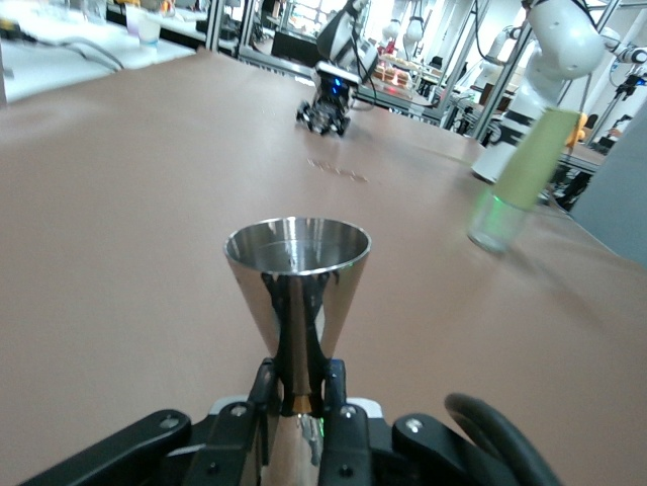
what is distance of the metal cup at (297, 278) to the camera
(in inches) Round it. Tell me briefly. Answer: Maybe 4in.
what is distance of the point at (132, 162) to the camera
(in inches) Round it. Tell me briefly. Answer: Maybe 21in.
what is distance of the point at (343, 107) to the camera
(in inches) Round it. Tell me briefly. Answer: Maybe 38in.
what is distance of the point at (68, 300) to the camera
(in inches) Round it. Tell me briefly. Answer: Maybe 12in.
